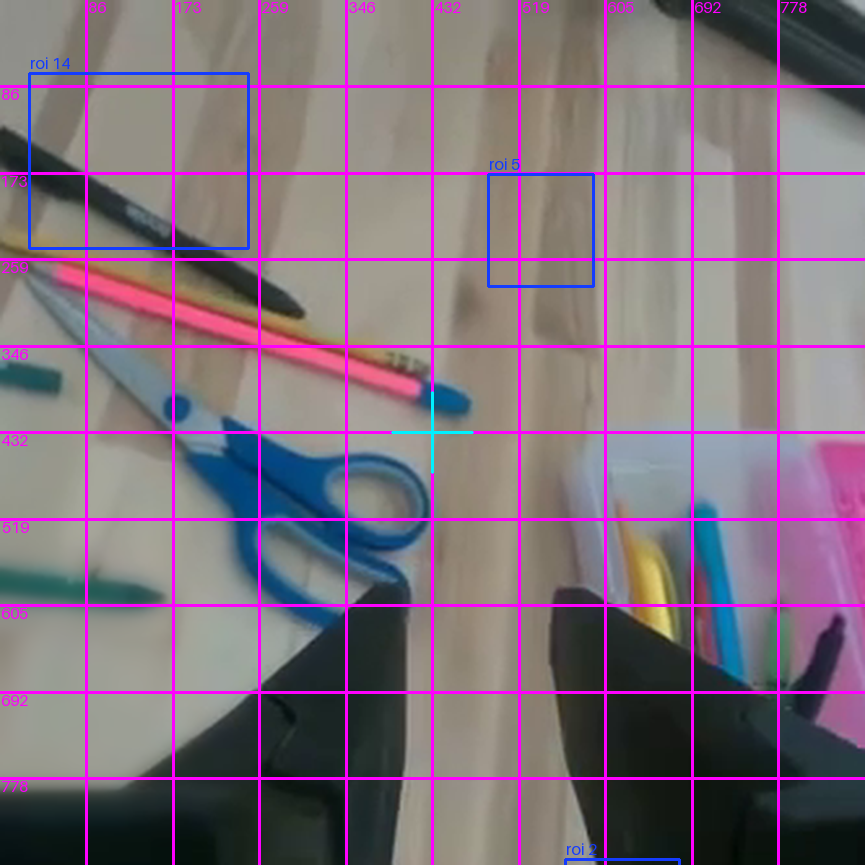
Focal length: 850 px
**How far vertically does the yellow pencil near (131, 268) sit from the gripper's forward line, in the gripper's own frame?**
1.4 cm up

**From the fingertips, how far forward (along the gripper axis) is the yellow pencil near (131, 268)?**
around 24.4 cm

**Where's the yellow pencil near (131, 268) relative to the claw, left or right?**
left

